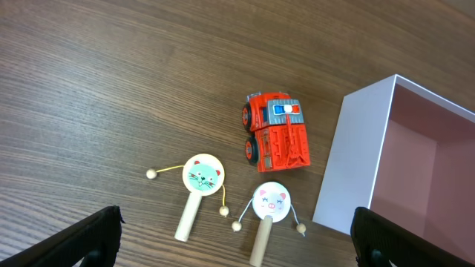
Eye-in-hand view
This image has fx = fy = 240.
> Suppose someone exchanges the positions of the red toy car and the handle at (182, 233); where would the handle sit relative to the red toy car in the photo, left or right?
right
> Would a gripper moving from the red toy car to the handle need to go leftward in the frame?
yes
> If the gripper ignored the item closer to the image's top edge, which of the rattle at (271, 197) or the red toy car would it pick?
the rattle
